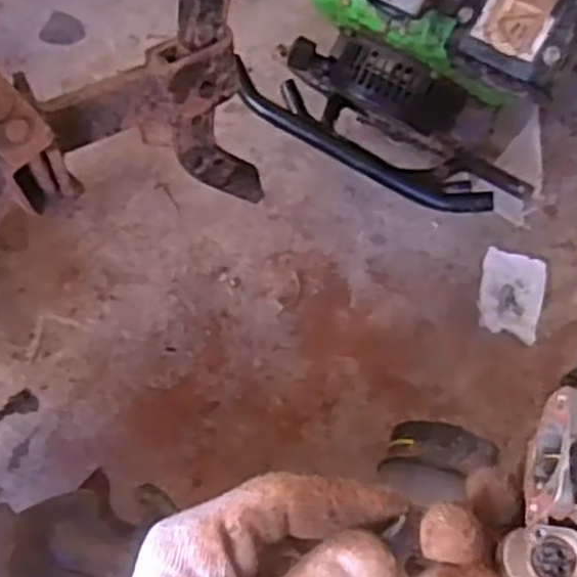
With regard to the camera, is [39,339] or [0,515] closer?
[0,515]

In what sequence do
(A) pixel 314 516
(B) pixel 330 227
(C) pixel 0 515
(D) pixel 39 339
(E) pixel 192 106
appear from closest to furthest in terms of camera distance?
(A) pixel 314 516
(C) pixel 0 515
(E) pixel 192 106
(D) pixel 39 339
(B) pixel 330 227

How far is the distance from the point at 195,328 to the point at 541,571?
2.317 feet

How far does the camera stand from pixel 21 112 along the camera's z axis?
565mm

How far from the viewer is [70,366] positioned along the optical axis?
902mm

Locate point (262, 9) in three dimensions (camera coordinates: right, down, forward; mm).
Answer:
(-43, -426, 1245)

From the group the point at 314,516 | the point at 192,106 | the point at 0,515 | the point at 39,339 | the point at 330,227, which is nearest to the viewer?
the point at 314,516

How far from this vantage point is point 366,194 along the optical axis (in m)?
1.087

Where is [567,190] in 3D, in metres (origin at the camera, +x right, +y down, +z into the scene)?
(0.398, -0.135, 1.153)

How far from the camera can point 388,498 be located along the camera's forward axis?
0.302m

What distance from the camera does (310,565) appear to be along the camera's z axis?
28.5 centimetres

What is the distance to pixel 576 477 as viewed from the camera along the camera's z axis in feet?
0.897

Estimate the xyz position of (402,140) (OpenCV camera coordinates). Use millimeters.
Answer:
(160, -205, 1134)

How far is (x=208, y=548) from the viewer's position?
0.927 ft

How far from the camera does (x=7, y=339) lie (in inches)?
35.49

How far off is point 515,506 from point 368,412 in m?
0.633

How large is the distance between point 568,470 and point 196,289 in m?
0.740

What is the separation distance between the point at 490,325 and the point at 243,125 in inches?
17.11

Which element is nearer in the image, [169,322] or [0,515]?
[0,515]

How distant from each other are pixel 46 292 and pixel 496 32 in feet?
1.910

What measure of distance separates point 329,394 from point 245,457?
13.1 cm

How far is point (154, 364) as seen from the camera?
92.3cm
